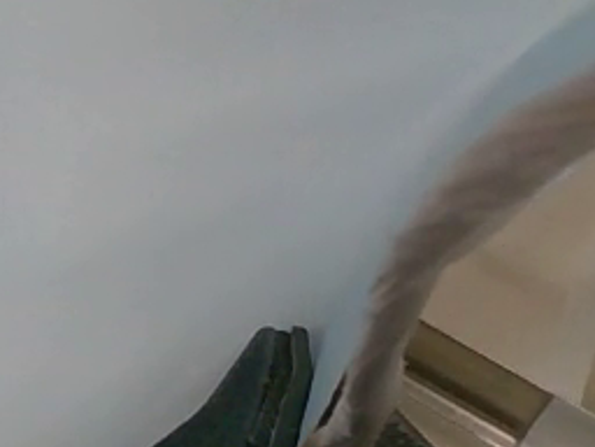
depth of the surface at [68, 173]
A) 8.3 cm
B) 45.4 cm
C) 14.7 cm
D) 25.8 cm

D

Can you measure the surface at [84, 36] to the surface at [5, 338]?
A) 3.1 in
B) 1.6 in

A

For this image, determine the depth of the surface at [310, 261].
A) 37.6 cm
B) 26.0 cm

B

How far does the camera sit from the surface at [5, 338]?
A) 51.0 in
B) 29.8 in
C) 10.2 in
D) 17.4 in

C

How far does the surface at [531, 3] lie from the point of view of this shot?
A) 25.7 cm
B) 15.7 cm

A

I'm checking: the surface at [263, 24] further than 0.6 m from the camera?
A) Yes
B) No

B

